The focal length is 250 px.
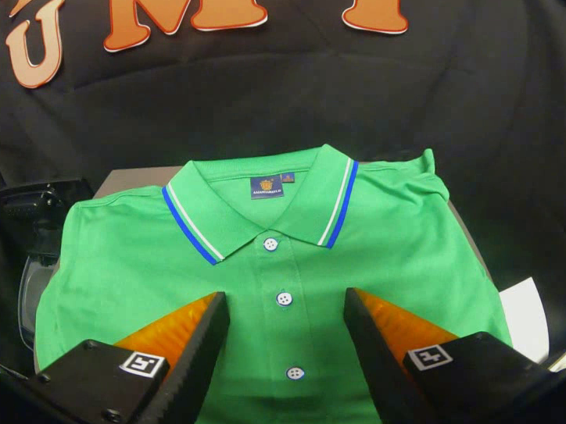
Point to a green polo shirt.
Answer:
(276, 274)

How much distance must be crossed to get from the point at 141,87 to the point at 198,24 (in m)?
0.238

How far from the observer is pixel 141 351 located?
0.249ft

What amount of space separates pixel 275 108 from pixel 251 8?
0.300 m

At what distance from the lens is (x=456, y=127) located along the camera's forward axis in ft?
1.978

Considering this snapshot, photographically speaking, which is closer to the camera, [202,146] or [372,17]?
[372,17]

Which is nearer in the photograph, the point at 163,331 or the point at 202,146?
the point at 163,331

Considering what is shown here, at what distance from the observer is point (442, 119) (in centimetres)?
58.6

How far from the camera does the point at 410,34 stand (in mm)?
389

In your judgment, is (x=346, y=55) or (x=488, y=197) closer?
(x=346, y=55)

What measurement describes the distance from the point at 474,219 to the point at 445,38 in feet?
3.078

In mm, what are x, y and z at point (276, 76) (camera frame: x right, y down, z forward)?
(-16, -358, 502)

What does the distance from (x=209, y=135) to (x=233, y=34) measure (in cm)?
31.8

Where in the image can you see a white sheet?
(526, 324)

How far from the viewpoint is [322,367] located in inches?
4.72

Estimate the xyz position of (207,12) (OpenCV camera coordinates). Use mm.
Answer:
(-164, -483, 345)

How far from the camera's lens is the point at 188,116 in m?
0.580

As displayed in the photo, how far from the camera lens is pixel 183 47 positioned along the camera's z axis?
16.41 inches

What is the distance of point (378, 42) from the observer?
1.373 ft
